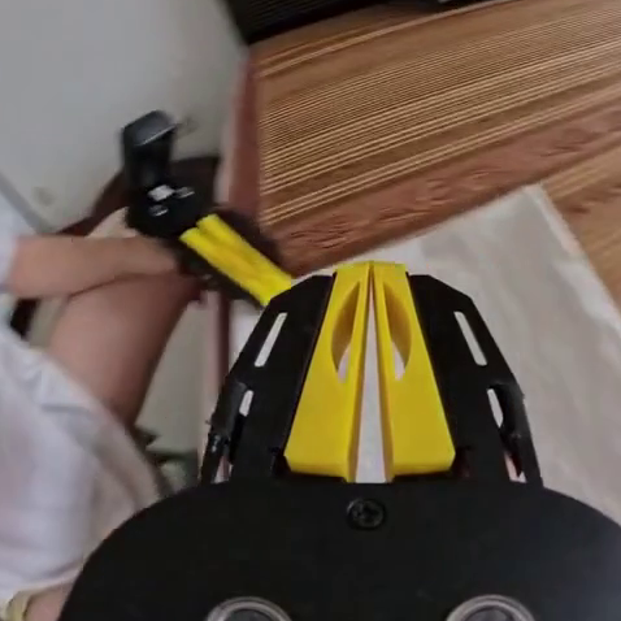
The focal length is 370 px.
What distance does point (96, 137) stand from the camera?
1277 millimetres

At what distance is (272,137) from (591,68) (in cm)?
54.4

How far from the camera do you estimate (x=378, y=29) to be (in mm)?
698

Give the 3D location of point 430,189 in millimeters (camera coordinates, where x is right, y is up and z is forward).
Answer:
(133, 133, 376)

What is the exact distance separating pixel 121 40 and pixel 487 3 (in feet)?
4.025

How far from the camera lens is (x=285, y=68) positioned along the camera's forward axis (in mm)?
727

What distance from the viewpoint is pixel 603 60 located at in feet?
1.206

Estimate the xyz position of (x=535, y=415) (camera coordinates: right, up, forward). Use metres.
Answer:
(0.153, -0.082, 0.227)

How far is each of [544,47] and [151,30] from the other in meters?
1.252

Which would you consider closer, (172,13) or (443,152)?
(443,152)

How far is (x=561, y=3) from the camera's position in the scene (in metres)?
0.504

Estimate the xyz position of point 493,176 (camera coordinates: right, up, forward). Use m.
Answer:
(0.200, 0.143, 0.350)

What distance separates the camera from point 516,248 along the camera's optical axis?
0.931ft

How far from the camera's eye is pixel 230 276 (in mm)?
292

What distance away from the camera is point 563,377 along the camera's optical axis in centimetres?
22.6

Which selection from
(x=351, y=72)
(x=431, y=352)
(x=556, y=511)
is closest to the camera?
(x=556, y=511)

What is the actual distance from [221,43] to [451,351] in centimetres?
138.9

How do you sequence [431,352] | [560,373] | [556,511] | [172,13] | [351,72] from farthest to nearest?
[172,13]
[351,72]
[560,373]
[431,352]
[556,511]

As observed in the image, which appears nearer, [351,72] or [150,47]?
[351,72]

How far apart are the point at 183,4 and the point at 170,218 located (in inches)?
46.01

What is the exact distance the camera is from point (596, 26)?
0.416m

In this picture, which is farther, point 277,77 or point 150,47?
point 150,47

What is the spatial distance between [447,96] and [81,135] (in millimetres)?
1471
